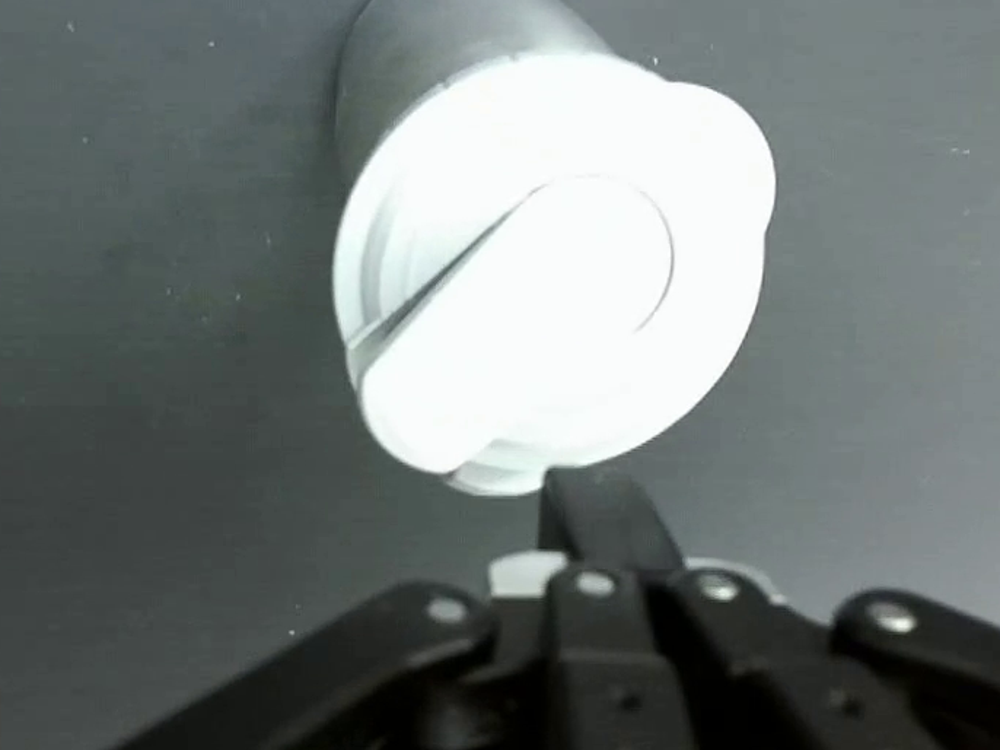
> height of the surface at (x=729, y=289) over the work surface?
23.1 cm
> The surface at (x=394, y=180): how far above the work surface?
23.8 cm
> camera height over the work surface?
43.2 cm
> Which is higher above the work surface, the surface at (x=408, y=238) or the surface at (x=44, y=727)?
The surface at (x=408, y=238)
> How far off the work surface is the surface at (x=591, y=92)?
23.3 cm
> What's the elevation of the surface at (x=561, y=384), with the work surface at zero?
24.3 cm
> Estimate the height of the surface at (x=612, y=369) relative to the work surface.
23.9 cm
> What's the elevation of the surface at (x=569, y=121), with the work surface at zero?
23.5 cm
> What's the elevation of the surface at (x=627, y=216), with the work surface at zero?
23.6 cm
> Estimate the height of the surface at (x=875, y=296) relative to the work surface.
0.0 cm
